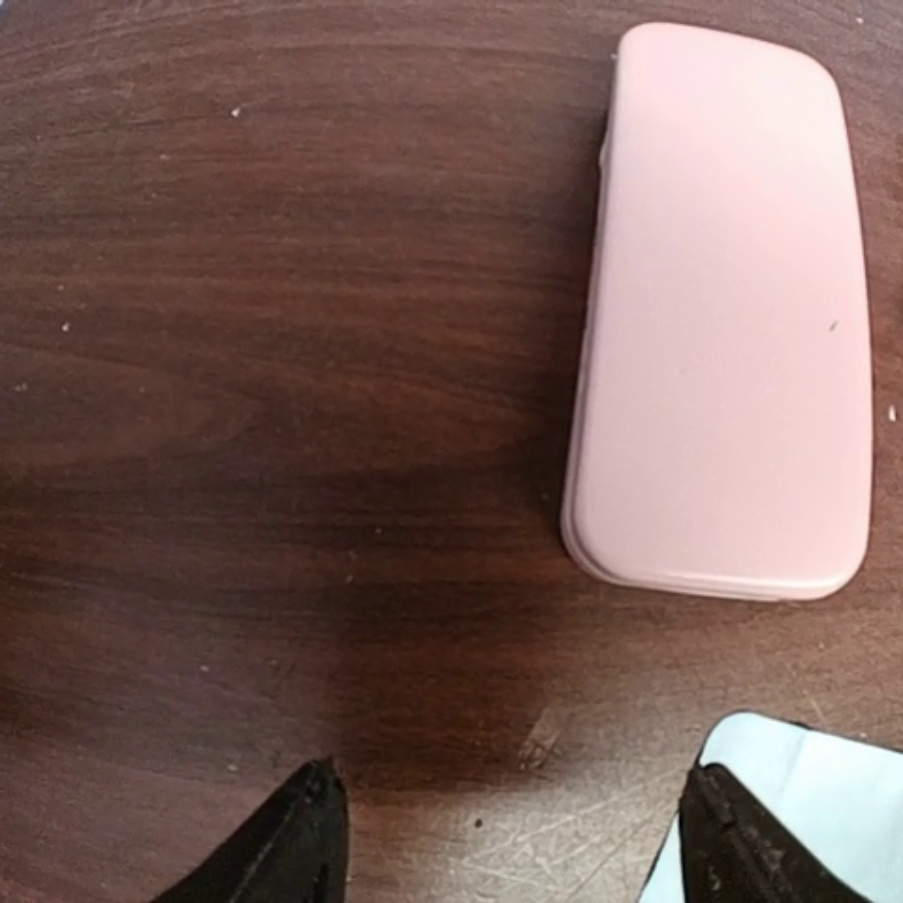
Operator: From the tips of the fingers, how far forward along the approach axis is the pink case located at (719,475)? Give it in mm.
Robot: About 55 millimeters along the axis.
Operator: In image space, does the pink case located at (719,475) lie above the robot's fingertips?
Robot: Yes.
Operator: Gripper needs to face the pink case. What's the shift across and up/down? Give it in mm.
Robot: Move 43 millimeters right and 32 millimeters up.
